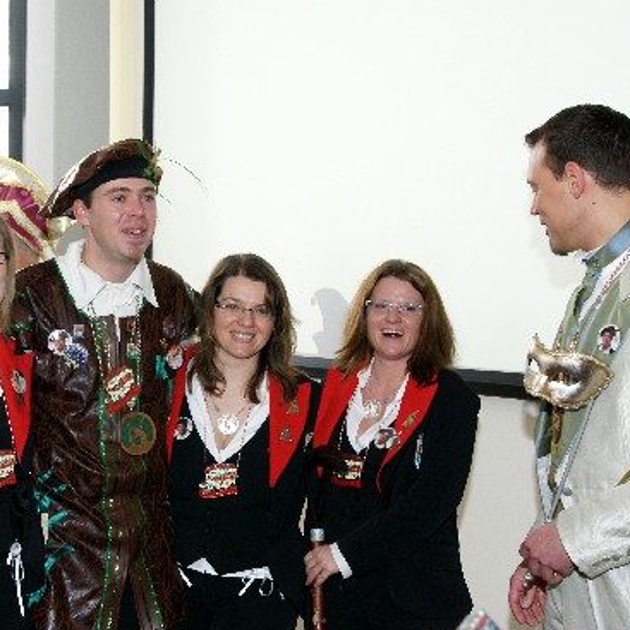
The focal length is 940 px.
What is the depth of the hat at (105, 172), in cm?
193.0
